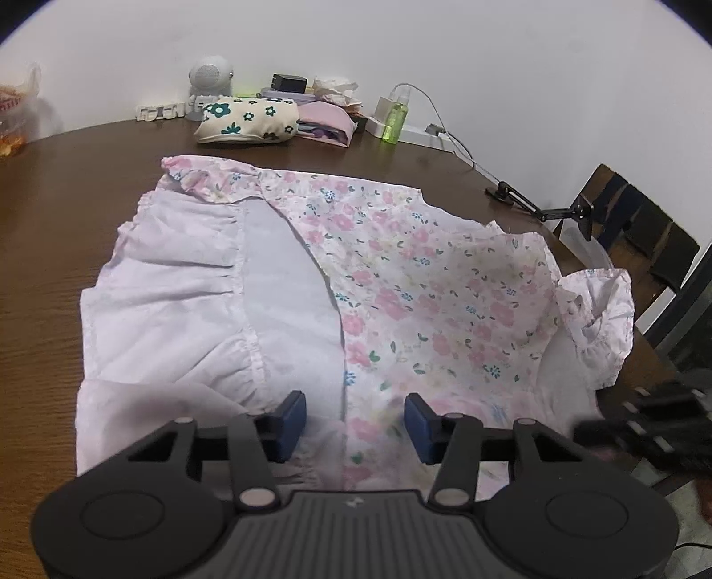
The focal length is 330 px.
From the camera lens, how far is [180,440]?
0.079 m

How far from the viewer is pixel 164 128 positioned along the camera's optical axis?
43.3 centimetres

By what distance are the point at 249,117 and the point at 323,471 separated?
0.438m

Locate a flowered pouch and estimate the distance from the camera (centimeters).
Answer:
(247, 120), 37.4 centimeters

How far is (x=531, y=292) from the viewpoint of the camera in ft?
0.922

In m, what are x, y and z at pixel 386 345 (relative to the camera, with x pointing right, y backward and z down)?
(0.018, -0.203, 0.013)

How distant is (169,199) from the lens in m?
0.233

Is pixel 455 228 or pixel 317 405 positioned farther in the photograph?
pixel 455 228

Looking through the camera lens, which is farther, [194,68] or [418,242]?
[194,68]

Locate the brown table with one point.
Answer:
(54,232)

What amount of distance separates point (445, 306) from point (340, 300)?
86 millimetres

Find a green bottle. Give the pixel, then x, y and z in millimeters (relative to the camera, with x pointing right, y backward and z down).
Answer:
[394, 120], at (76, -571, -404)

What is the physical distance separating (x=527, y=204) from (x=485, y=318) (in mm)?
428

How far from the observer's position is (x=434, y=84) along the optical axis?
0.629 m

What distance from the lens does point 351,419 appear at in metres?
0.163

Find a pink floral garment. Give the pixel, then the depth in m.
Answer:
(401, 285), 0.255 m

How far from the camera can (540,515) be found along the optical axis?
49 millimetres

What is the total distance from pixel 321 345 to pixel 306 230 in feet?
0.393

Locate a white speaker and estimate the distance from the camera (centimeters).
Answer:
(209, 85), 44.8 centimeters

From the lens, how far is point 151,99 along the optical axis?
17.97 inches

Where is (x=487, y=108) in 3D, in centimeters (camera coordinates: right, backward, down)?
(35.1, -70.6, -57.7)

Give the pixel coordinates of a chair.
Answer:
[637,232]

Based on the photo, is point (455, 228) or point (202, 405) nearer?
point (202, 405)
